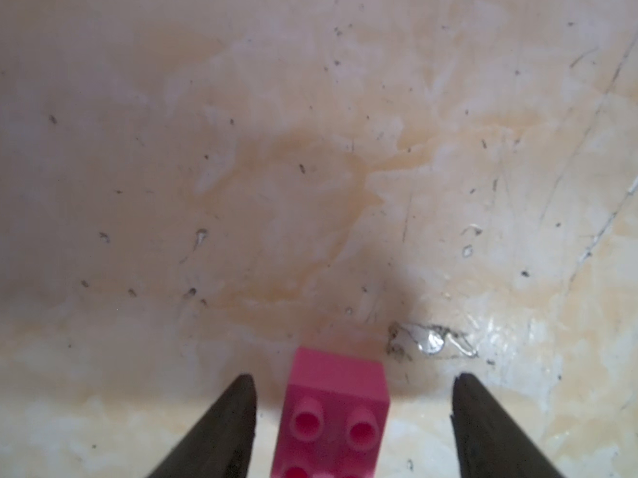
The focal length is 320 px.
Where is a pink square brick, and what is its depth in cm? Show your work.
Location: (336, 398)
Edge pixels: (282, 417), (382, 435)
Size in the image = sqrt((382 - 282)**2 + (435 - 417)**2) = 102 px
True size ~ 3.0 cm
Depth = focal length * true size / size in the image = 320 * 3.0 / 102 = 9.4 cm
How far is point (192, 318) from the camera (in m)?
0.113
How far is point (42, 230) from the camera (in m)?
0.108
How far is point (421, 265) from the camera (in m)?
0.113
